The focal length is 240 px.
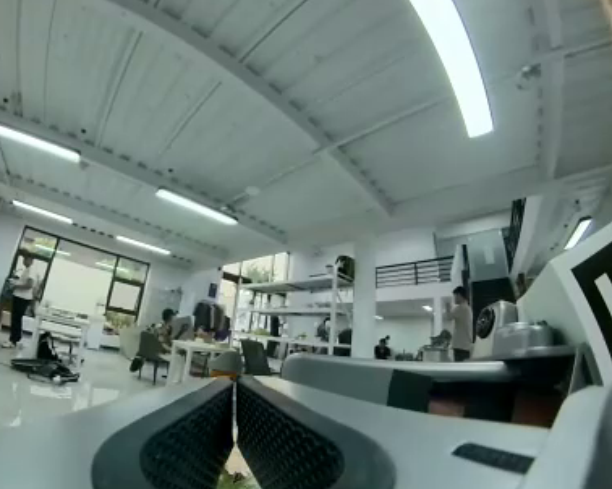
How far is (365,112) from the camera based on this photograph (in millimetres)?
2136

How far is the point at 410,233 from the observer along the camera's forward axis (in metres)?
8.777

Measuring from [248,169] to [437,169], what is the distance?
2.248 meters

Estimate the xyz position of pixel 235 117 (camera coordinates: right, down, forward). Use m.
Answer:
(-0.615, -1.226, 2.122)

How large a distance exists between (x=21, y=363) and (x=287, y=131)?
4164mm

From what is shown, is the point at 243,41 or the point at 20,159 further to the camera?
the point at 20,159

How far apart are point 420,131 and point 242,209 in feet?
8.686

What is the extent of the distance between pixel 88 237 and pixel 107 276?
3.046 ft

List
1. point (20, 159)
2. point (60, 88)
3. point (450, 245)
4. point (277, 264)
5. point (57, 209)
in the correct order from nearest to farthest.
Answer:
point (60, 88)
point (20, 159)
point (57, 209)
point (277, 264)
point (450, 245)

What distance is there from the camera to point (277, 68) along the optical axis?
66.65 inches

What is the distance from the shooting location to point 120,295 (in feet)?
13.030

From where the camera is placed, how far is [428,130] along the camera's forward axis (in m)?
2.299

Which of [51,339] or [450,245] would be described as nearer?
[51,339]

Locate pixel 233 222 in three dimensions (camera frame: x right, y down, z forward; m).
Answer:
(-1.011, -0.320, 3.375)

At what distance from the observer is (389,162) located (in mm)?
2776

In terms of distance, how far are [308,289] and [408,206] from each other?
1.912 meters

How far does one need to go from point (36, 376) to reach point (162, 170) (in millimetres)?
3152

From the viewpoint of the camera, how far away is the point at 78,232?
11.656ft

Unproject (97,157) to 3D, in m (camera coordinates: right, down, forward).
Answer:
(-2.422, -1.111, 2.167)

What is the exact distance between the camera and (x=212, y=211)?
311.4 centimetres

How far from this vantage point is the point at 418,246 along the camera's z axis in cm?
854.4

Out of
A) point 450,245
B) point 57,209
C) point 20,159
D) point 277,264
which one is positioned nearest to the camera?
point 20,159
